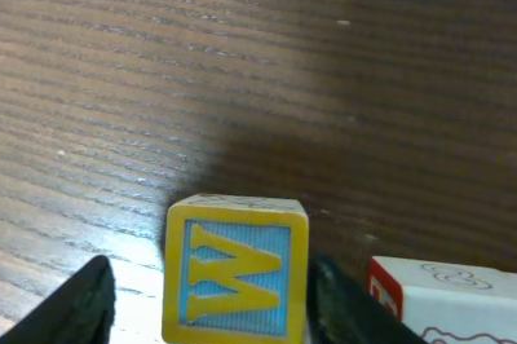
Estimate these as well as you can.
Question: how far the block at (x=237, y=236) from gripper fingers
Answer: 18 mm

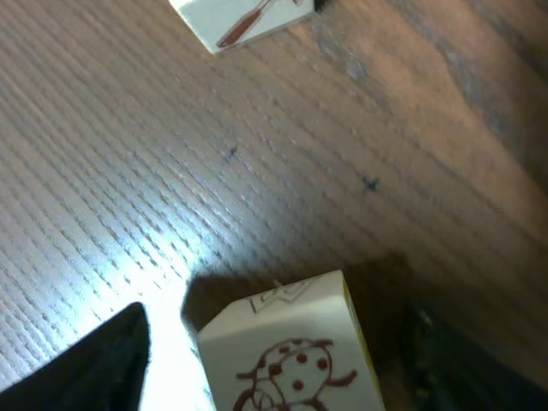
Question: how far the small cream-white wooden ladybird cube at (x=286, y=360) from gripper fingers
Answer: 22 mm

